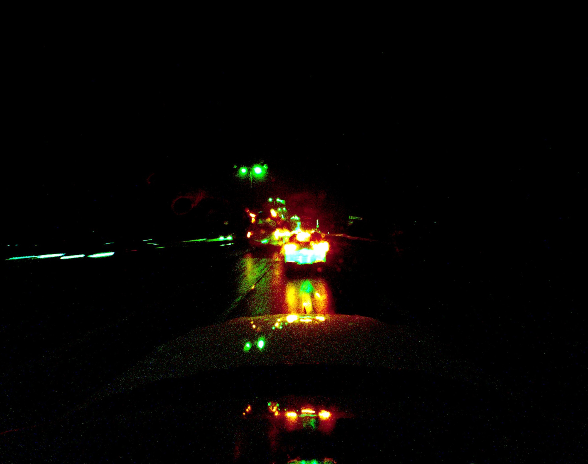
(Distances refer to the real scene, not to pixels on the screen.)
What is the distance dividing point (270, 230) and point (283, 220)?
7.57 m

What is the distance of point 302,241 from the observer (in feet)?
27.7

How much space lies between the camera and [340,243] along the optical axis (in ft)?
91.8

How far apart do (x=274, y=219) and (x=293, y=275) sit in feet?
35.6

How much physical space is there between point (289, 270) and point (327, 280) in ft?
6.45

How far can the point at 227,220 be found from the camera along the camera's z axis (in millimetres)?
78822

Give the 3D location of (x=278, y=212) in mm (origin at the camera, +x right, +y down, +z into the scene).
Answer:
(-1655, -1519, 18279)

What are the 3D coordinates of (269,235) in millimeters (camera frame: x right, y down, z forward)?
(-2333, 384, 18113)

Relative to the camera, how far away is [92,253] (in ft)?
35.6

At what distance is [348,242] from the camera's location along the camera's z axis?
24829mm

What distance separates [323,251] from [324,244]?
0.55m

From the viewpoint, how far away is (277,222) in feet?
59.4

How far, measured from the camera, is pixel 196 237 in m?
35.3

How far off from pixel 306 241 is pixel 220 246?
11.6 metres

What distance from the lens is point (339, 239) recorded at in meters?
35.0

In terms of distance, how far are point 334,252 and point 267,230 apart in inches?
230

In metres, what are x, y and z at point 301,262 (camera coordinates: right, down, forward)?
(0.13, 1.18, 8.37)

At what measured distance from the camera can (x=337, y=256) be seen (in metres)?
13.0
